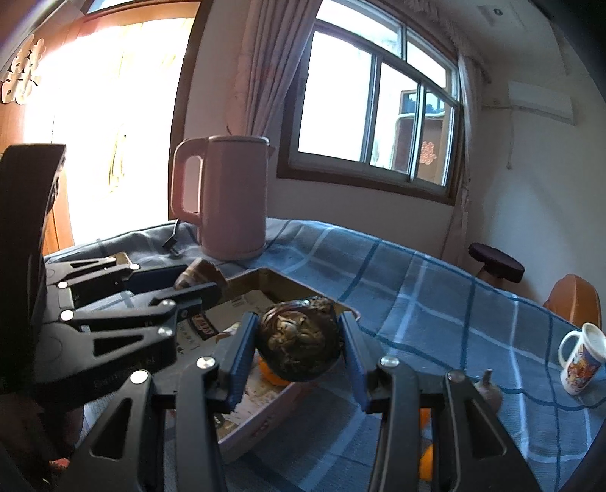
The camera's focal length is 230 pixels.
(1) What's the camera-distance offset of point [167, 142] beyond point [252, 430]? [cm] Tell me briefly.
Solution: 77.7 centimeters more distance.
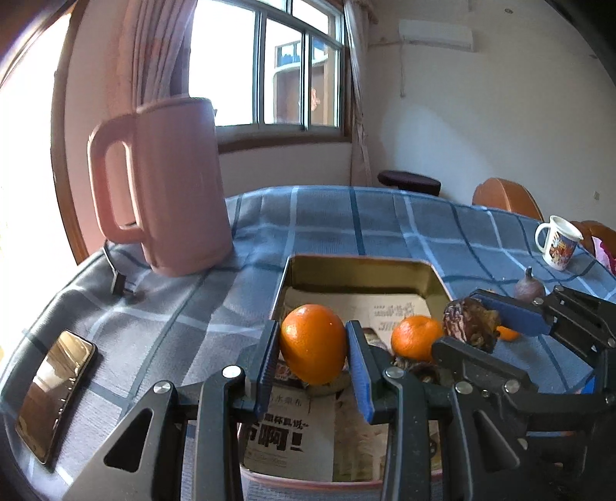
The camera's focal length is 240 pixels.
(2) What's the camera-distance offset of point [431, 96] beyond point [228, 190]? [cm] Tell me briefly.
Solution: 54.8 centimeters more distance.
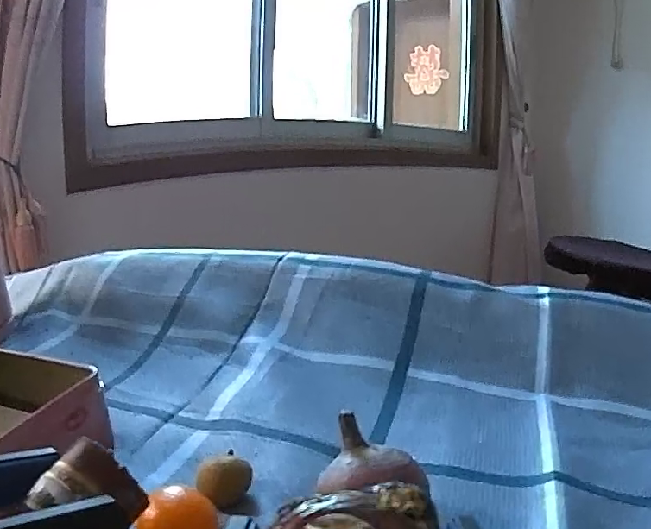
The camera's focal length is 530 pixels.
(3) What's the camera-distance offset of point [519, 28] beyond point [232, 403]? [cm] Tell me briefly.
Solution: 178.5 centimeters more distance.
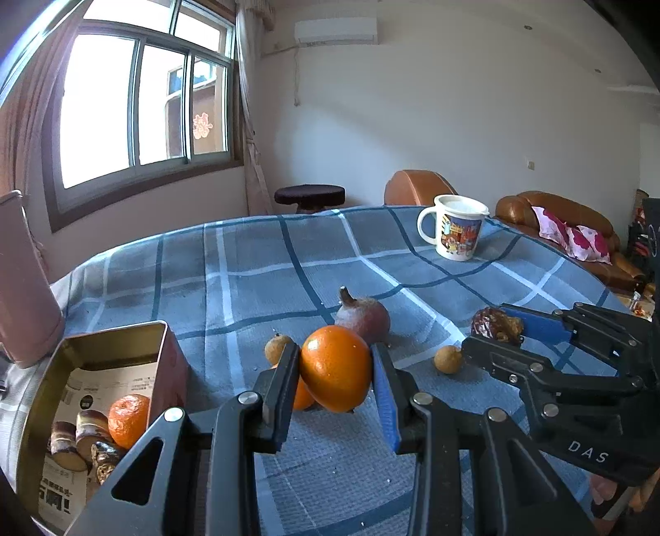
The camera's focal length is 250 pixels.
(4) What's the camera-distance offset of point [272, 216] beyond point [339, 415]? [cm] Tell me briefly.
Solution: 24.2 centimeters more distance.
